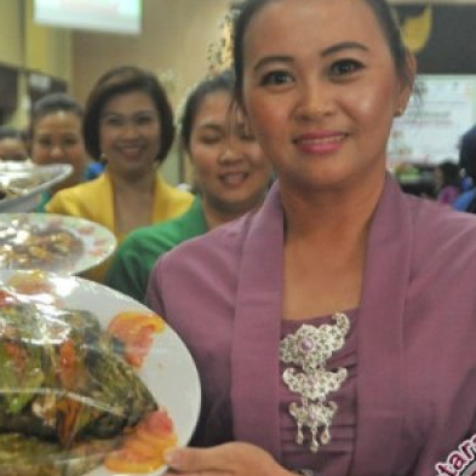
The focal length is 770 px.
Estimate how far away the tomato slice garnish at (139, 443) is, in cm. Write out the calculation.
Endpoints: (111, 472), (170, 417)
Physical span ≈ 7.0 cm
Span in the image = √((170 − 111)² + (472 − 417)²) = 81 px
Depth = focal length × physical span / span in the image = 770 × 7.0 / 81 = 66.5 cm
